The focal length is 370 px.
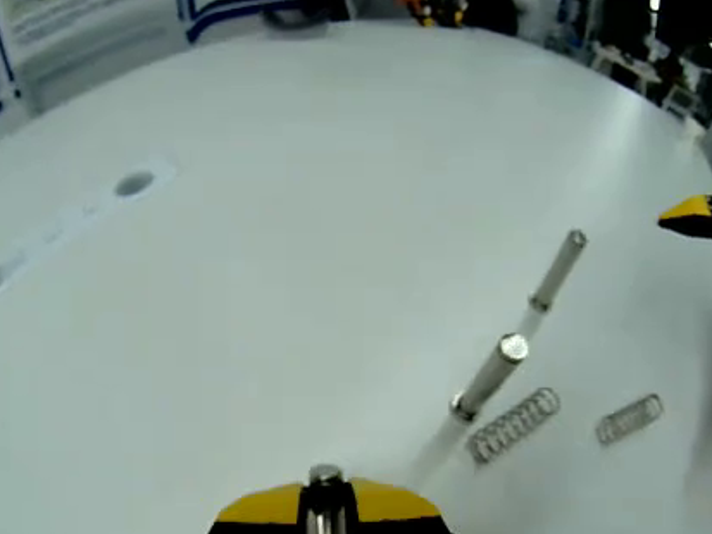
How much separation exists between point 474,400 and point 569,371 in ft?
0.260

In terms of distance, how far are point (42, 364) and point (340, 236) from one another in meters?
0.215

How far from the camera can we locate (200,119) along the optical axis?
15.26 inches

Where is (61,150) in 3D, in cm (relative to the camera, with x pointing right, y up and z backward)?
(-39.6, 17.9, -36.7)

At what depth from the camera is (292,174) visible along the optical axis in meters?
0.296

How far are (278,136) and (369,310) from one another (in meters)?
0.229

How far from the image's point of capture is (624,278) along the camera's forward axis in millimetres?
242

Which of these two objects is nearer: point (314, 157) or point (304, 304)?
point (304, 304)

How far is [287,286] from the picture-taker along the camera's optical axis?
0.694 feet

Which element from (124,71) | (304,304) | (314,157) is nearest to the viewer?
(304,304)

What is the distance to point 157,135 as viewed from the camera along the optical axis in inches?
14.30

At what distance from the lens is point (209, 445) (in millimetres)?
143

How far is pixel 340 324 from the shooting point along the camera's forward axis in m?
0.195

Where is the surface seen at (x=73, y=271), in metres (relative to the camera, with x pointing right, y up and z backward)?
(-0.207, 0.004, -0.212)

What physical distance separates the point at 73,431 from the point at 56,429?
0.014 meters

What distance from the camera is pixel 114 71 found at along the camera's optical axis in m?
0.630

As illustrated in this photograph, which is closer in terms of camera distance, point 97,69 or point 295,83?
point 295,83

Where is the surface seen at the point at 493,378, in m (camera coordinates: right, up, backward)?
(0.055, -0.042, -0.133)

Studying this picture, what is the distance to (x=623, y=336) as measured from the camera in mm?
201

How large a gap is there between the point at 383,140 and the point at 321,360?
0.816 ft

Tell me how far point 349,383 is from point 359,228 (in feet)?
0.380

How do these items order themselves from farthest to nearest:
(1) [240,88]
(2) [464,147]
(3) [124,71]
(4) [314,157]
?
1. (3) [124,71]
2. (1) [240,88]
3. (2) [464,147]
4. (4) [314,157]

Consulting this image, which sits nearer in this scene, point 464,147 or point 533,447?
point 533,447
